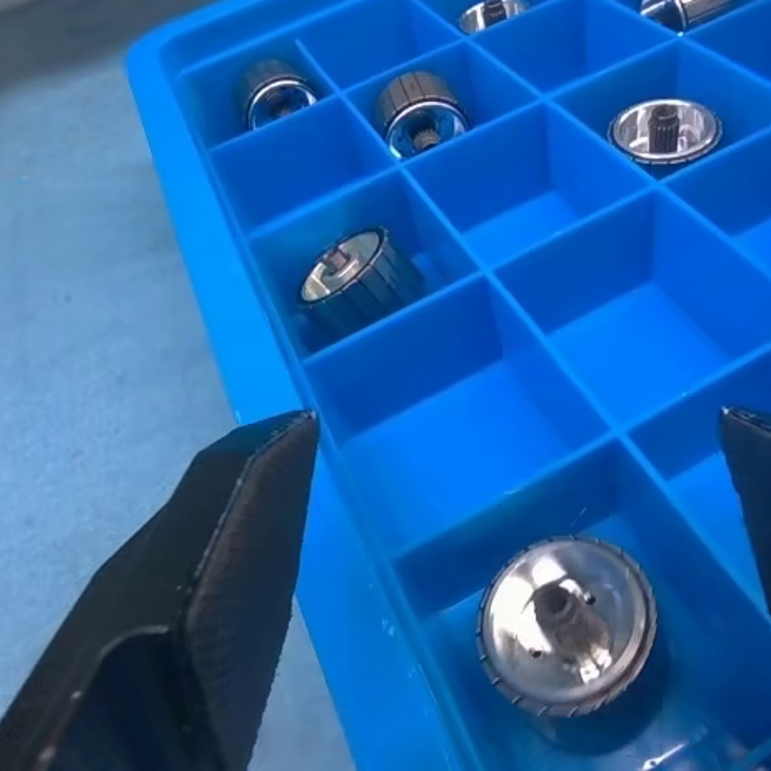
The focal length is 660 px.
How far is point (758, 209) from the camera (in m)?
0.195
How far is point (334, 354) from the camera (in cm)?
16.3
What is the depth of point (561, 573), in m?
0.127
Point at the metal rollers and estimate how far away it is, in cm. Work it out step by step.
Location: (568, 624)
Opposite edges: (567, 538), (567, 716)
Size in pixels = 716 - 538 = 178 px
Actual size ≈ 3.2 cm
Distance from the camera = focal length · actual size / size in pixels = 660 · 3.2 / 178 = 11.9 cm
